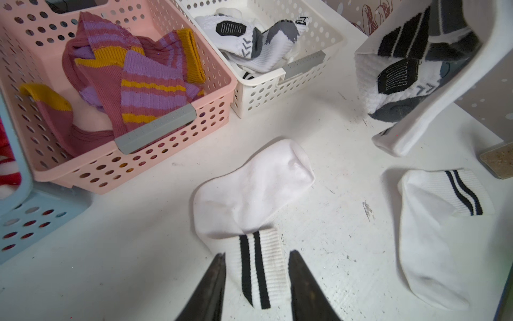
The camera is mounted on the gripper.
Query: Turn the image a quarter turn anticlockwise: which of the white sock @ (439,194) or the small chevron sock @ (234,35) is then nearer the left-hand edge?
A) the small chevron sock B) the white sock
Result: A)
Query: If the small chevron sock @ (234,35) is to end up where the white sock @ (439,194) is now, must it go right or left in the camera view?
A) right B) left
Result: A)
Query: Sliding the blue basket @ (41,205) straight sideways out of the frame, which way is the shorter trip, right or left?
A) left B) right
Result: A)
